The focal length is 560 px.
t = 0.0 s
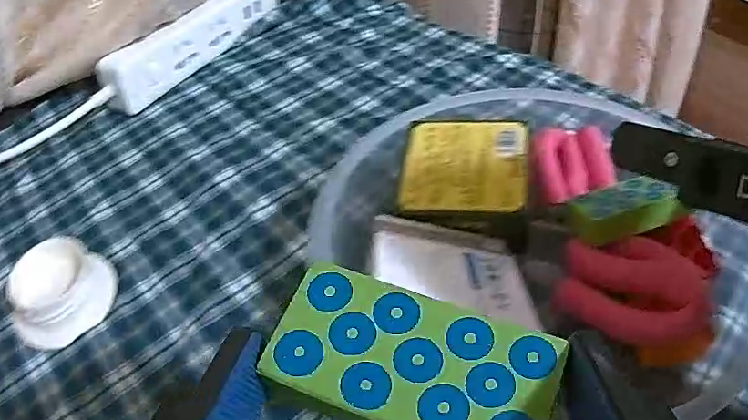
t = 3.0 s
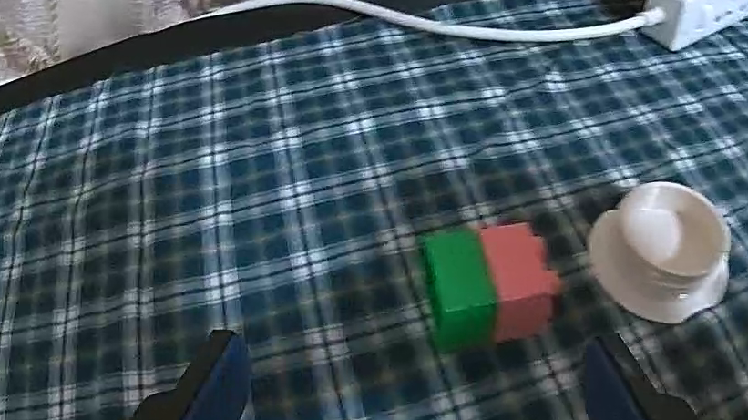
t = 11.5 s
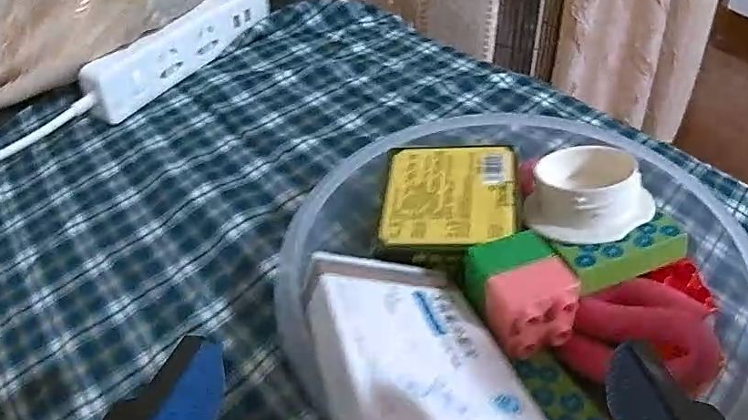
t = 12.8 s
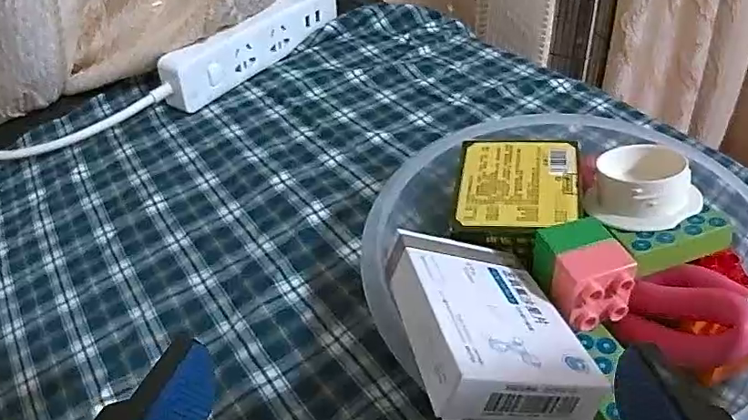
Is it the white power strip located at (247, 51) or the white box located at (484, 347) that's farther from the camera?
The white power strip.
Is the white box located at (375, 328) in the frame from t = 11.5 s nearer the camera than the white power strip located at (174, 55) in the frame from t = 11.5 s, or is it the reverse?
The white box.
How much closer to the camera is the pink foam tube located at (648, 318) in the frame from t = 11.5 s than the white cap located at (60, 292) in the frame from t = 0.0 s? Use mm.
32 mm.
